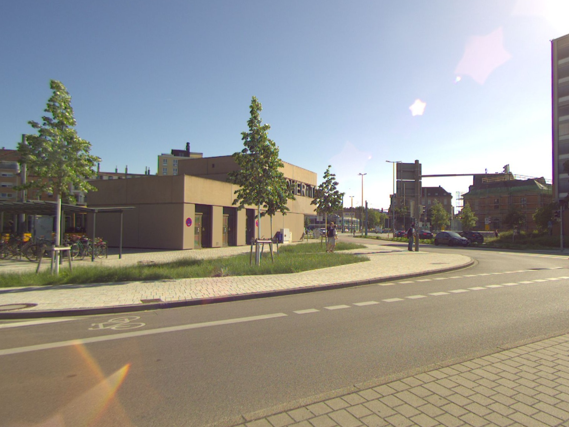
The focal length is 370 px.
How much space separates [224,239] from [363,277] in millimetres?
19031

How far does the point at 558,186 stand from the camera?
70141mm

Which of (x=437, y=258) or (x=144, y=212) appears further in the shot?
(x=144, y=212)

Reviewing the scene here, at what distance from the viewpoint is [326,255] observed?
15.9 m

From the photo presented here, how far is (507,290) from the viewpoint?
26.6ft

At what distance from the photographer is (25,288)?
358 inches

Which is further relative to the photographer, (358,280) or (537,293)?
(358,280)

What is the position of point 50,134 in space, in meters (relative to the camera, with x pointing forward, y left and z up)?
(11.67, 7.13, 2.32)

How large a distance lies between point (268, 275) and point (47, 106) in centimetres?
831

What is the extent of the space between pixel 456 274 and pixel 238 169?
814cm

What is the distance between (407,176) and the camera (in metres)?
26.2

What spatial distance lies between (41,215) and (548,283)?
26962 millimetres

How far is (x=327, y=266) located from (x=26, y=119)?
405 inches

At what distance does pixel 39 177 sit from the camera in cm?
1159

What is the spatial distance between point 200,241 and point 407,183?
49.2 ft

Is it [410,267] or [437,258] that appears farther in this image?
[437,258]

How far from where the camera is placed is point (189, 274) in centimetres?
1141

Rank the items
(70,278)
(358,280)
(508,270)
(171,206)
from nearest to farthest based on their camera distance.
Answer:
(358,280) < (70,278) < (508,270) < (171,206)

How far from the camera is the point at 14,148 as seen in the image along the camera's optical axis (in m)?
11.3

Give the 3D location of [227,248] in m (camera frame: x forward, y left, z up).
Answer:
(23.60, 3.60, -2.11)

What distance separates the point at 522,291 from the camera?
7.84 meters

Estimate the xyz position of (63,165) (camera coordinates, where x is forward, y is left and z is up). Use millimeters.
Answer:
(10948, 6308, 1327)

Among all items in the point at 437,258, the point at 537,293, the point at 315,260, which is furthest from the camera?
the point at 437,258
